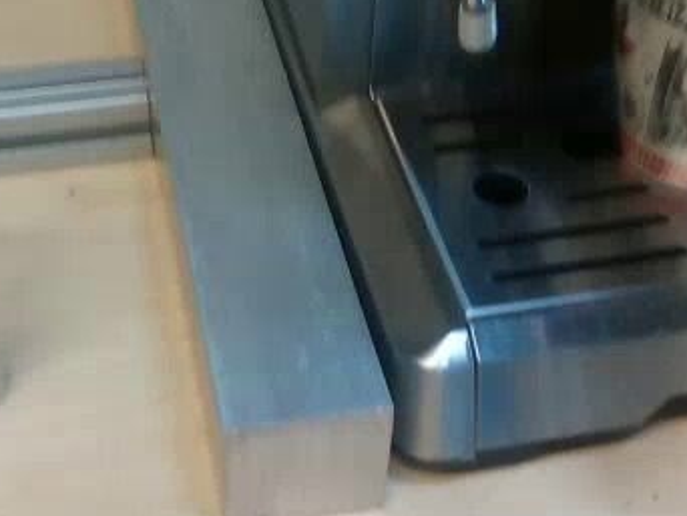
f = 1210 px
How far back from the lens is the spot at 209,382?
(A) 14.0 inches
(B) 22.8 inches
A
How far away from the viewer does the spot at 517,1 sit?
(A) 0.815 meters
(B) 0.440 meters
B
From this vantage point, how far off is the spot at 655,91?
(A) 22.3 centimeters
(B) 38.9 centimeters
B
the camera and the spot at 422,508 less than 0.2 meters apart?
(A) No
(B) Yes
A
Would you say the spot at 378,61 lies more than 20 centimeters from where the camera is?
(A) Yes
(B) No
A
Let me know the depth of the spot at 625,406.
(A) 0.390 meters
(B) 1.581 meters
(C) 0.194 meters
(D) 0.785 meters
A
